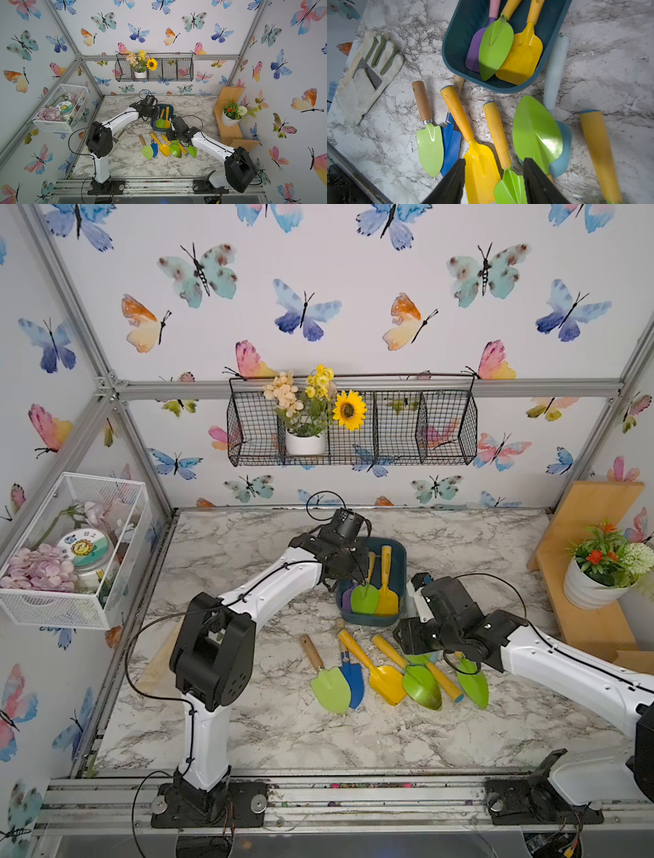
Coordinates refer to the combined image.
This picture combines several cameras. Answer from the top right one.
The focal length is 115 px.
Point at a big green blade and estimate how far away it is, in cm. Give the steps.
Position in the image: (537, 130)
Edges: (521, 158), (549, 113)
Span in pixels = sqrt((549 - 521)^2 + (158 - 113)^2) = 53 px
Actual span ≈ 8.0 cm
Distance from the camera = focal length * actual span / span in pixels = 115 * 8.0 / 53 = 17.4 cm
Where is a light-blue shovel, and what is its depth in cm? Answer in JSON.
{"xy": [555, 70], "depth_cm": 16.5}
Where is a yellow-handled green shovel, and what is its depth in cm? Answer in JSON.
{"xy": [496, 134], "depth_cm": 18.5}
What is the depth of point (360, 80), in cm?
31.3
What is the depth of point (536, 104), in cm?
17.4
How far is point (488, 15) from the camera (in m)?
0.243
